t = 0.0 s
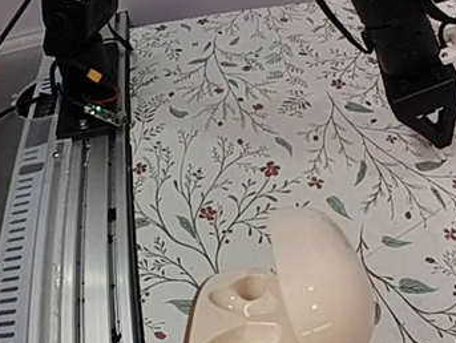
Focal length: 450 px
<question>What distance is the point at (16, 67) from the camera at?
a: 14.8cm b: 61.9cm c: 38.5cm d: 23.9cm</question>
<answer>b</answer>
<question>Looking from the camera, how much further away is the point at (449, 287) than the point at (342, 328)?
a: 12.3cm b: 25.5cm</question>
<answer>b</answer>
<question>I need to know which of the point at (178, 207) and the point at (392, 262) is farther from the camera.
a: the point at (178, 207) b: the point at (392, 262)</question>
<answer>a</answer>
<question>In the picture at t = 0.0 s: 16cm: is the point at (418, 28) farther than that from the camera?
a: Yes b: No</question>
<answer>a</answer>
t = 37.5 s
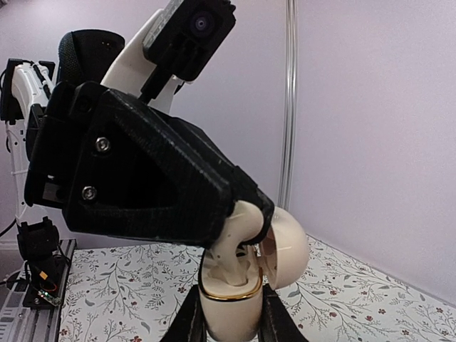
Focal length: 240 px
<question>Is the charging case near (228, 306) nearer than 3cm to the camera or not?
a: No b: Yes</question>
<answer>a</answer>
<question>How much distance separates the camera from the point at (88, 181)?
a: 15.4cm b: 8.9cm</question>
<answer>b</answer>
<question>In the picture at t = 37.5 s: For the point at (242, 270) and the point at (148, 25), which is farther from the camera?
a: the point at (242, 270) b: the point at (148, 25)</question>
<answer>b</answer>
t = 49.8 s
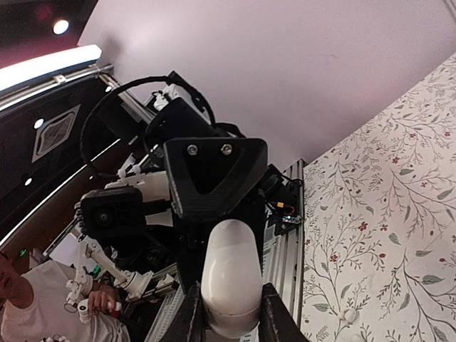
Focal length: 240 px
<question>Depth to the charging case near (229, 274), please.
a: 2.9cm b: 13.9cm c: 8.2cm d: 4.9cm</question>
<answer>c</answer>
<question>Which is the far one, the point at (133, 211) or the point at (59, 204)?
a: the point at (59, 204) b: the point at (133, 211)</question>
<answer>a</answer>
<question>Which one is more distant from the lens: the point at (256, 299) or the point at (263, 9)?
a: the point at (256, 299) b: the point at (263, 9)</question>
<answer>b</answer>
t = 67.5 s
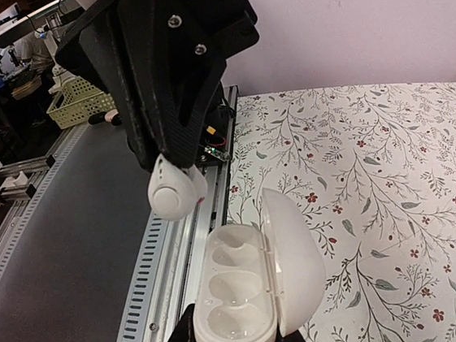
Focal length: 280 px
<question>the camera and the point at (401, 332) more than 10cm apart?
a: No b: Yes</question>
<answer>b</answer>
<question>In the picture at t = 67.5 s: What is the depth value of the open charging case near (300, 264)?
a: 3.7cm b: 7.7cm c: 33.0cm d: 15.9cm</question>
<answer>b</answer>
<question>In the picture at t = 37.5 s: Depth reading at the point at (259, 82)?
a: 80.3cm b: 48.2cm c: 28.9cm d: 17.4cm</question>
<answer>a</answer>
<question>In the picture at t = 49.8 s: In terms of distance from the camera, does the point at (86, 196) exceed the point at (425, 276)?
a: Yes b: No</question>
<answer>b</answer>
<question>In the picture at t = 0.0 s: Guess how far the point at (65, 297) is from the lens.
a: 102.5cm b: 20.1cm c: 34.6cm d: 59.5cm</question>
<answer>c</answer>
